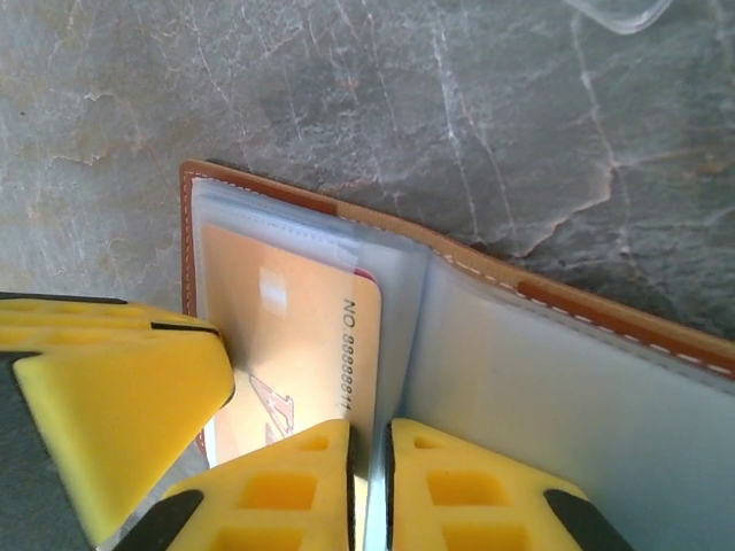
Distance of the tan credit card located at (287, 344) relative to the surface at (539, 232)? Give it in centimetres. 5.8 centimetres
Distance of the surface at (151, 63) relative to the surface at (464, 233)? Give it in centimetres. 10.9 centimetres
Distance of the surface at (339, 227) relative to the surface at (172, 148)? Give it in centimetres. 7.7 centimetres
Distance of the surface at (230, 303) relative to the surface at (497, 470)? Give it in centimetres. 7.3 centimetres
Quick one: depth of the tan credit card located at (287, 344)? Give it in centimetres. 9.9 centimetres
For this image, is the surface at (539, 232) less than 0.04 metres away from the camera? No
